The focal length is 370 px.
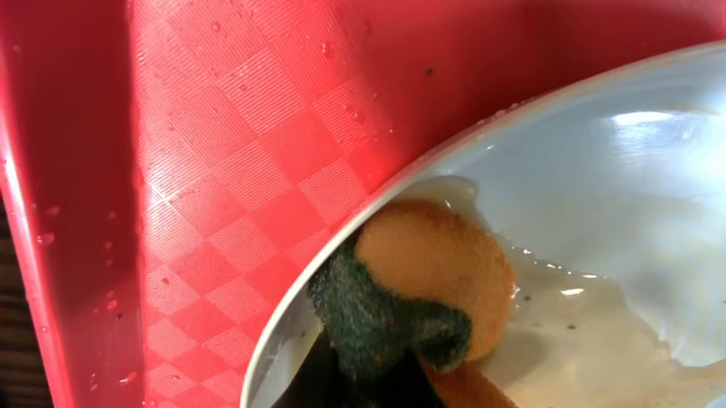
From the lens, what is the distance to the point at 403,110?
7.1 cm

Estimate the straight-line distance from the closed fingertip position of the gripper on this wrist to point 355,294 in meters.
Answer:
0.025

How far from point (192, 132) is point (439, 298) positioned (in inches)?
2.36

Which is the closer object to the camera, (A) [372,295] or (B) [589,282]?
(A) [372,295]

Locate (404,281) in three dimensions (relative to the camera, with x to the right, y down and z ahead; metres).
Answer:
(0.008, 0.016, 0.077)

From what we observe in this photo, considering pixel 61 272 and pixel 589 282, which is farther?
pixel 589 282

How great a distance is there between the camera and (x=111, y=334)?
8.6 cm

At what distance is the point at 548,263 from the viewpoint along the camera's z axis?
93mm

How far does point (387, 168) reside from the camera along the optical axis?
7.6 centimetres

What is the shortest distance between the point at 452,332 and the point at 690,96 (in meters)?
0.068

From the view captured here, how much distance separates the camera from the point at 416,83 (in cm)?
6.8

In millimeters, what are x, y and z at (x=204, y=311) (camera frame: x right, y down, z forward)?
(-39, 26, 90)

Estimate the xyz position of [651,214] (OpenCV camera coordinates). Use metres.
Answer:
(0.069, 0.002, 0.087)

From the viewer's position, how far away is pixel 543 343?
0.108m

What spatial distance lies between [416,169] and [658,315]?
0.090 meters

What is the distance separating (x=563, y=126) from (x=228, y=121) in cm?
6.6

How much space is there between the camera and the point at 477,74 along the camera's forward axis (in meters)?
0.069

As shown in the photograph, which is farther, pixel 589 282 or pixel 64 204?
pixel 589 282

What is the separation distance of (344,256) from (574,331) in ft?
0.253

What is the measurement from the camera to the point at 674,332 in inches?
4.33

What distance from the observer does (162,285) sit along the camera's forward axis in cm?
8.5

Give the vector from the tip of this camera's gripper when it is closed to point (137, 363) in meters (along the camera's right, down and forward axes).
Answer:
(-0.059, 0.008, 0.001)

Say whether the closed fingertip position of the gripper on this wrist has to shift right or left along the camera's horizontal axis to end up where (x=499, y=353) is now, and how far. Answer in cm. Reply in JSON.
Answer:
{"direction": "right", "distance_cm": 4.1}
